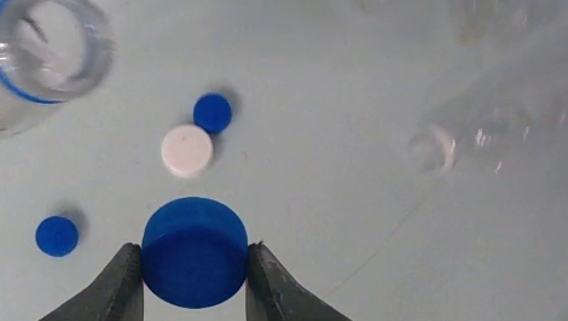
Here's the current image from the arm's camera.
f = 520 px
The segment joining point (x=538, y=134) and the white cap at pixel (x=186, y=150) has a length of 27 cm.
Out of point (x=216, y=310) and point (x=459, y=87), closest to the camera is point (x=216, y=310).
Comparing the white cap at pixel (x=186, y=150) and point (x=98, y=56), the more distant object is the white cap at pixel (x=186, y=150).
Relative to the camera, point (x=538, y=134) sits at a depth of 44 cm.
